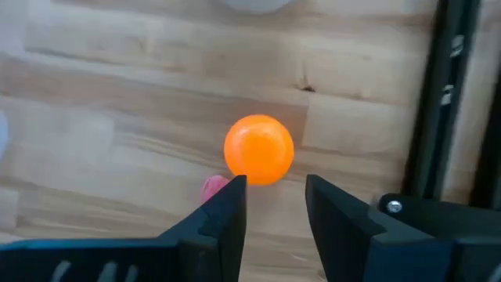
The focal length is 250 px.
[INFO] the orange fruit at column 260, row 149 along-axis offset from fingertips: 7cm.
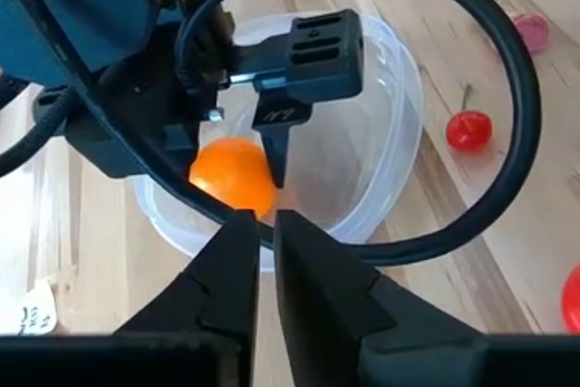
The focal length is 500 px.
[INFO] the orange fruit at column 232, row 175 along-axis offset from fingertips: 15cm.
